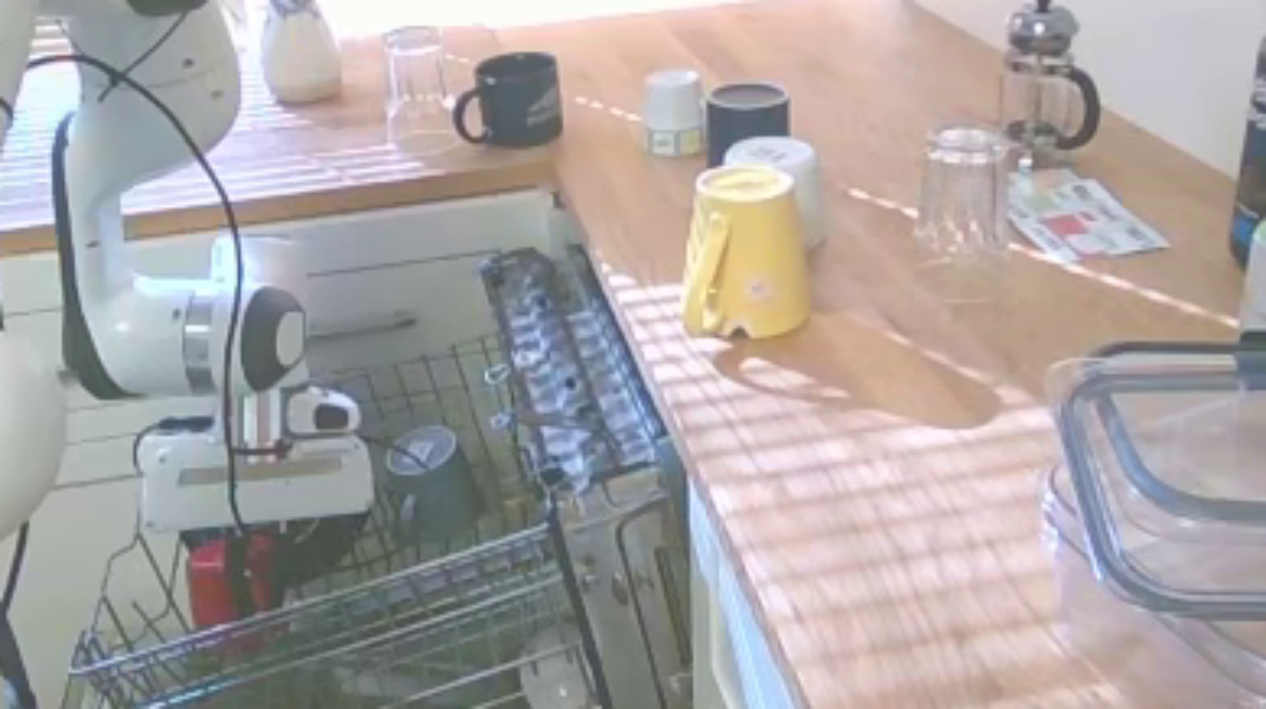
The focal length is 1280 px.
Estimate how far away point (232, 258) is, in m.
1.07
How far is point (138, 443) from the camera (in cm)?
110.4
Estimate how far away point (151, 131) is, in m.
0.89
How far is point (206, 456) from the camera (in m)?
1.11
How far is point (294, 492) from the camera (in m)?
1.14
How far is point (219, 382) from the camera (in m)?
1.01
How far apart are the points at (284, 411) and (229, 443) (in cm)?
5.8
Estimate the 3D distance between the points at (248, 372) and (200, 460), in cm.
14.9
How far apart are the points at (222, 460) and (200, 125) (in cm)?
36.1
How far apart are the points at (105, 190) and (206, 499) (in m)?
0.32
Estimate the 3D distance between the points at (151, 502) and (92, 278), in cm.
22.8
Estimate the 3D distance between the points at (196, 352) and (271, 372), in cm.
6.1
